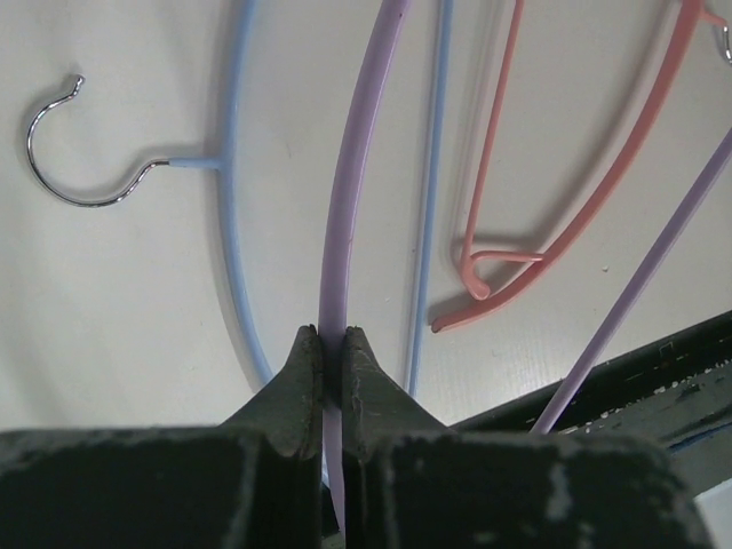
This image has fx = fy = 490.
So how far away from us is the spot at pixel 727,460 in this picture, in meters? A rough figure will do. 0.43
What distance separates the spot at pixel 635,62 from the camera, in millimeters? 301
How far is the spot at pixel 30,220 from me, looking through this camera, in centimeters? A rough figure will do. 21
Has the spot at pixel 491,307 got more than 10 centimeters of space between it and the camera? Yes.
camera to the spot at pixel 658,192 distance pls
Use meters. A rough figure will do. 0.33
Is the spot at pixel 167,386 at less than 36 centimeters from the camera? Yes.
